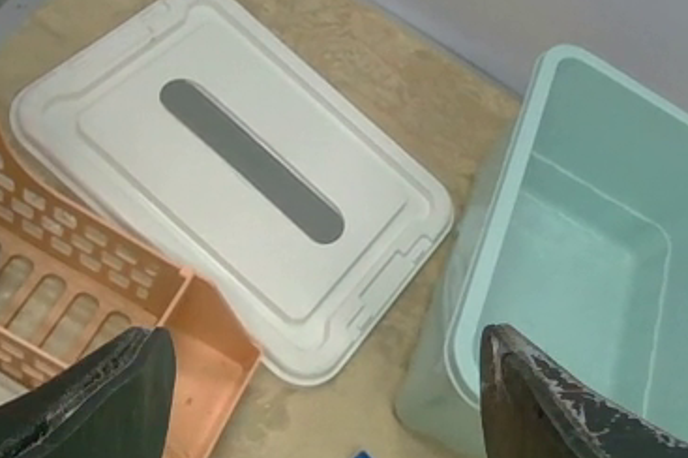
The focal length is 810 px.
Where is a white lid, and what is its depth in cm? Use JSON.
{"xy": [207, 143], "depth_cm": 58.7}
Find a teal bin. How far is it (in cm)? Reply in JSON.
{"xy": [615, 248], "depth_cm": 69.9}
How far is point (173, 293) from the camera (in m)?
0.48
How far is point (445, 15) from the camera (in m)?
0.73
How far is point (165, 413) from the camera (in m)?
0.14
